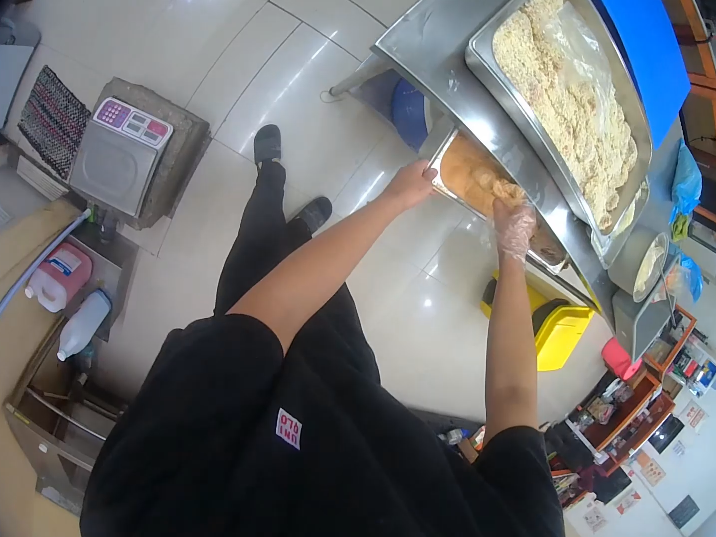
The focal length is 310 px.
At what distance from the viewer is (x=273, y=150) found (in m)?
1.14

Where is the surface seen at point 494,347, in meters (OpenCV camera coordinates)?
(0.210, 0.124, 0.431)

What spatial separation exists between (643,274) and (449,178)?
64.8 cm

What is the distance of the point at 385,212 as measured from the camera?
0.42 metres

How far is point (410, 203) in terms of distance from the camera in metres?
0.45

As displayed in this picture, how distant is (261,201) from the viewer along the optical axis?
919 mm

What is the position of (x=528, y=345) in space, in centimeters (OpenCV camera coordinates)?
(26.0, 11.9, 40.7)

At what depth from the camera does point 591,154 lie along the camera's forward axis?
44.6 centimetres

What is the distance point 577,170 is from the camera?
0.46 meters

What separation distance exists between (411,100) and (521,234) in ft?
1.88

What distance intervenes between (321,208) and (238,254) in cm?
65.2

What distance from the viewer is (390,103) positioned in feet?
3.33

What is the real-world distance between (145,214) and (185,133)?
33.2cm

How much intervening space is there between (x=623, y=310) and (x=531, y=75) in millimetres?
875

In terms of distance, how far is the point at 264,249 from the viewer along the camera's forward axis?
31.35 inches

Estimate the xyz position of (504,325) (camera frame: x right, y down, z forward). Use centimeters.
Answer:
(22.8, 8.9, 43.6)

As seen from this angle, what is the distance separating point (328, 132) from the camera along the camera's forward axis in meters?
1.23

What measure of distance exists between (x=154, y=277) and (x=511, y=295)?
155.8cm
